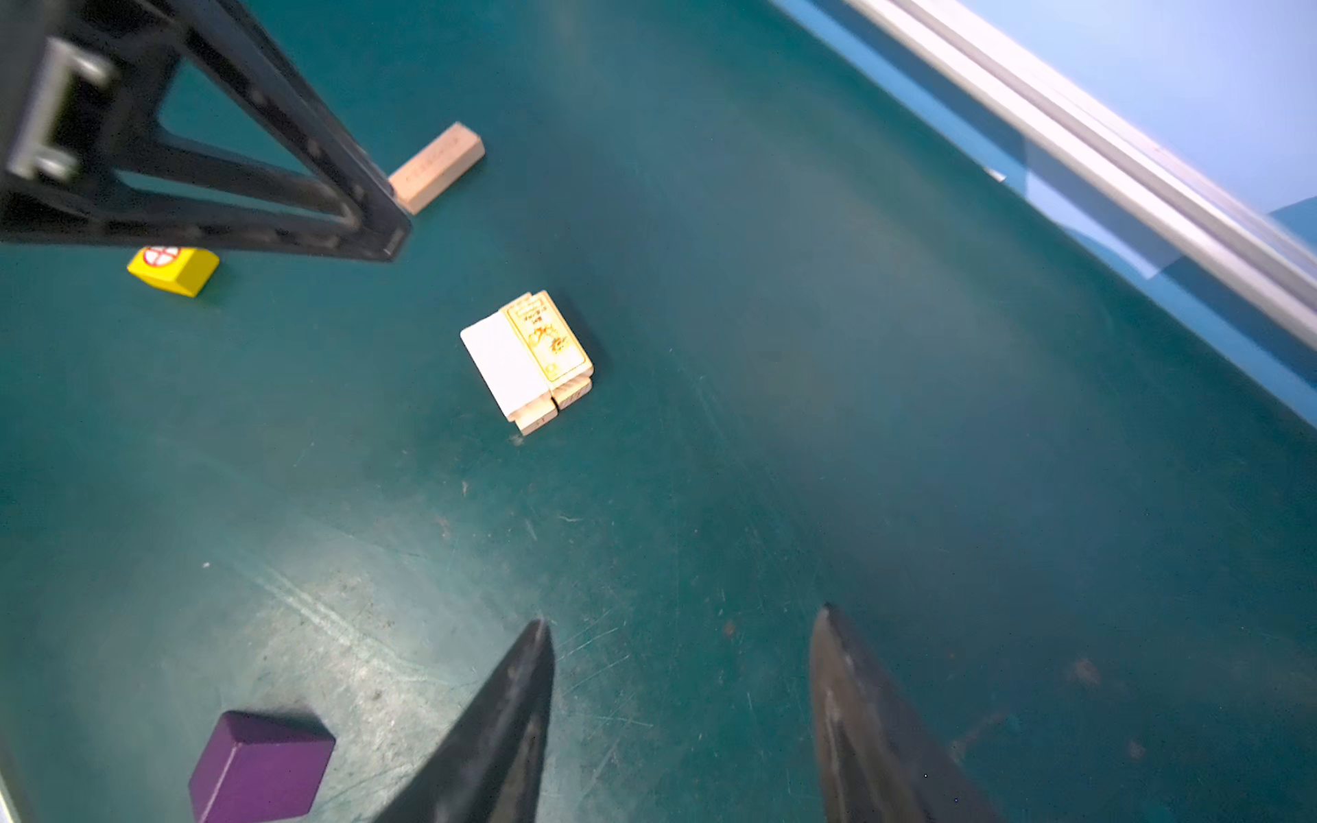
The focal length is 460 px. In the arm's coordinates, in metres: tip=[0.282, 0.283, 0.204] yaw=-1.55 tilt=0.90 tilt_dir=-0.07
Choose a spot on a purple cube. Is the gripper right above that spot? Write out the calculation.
Purple cube: pixel (258, 773)
Going straight down, the gripper lands at: (621, 614)
Error right in the picture ~ -0.162 m
Error up in the picture ~ -0.058 m
Picture right, in the arm's axes = (cos(yaw), sin(yaw)) = (cos(-1.55), sin(-1.55)) = (0.021, -1.000)
Picture up, in the arm's axes = (-sin(yaw), cos(yaw)) = (1.000, 0.021)
Move = error right * picture right + error up * picture up = -0.162 * (0.021, -1.000) + (-0.058) * (1.000, 0.021) = (-0.061, 0.161) m
Target = tip + move = (0.282, 0.283) + (-0.061, 0.161) = (0.221, 0.444) m
Length of the move = sqrt((-0.061)**2 + 0.161**2) = 0.172 m
Lined up (within 0.02 m)? 0.172 >= 0.02, so no
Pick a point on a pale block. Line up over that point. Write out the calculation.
Pale block: pixel (450, 156)
Going straight down, the gripper lands at: (621, 614)
Error right in the picture ~ -0.138 m
Error up in the picture ~ 0.293 m
Picture right, in the arm's axes = (cos(yaw), sin(yaw)) = (cos(-1.55), sin(-1.55)) = (0.021, -1.000)
Picture up, in the arm's axes = (-sin(yaw), cos(yaw)) = (1.000, 0.021)
Move = error right * picture right + error up * picture up = -0.138 * (0.021, -1.000) + 0.293 * (1.000, 0.021) = (0.290, 0.144) m
Target = tip + move = (0.282, 0.283) + (0.290, 0.144) = (0.572, 0.427) m
Length of the move = sqrt(0.290**2 + 0.144**2) = 0.324 m
Lined up before moving (within 0.02 m)? 0.324 >= 0.02, so no
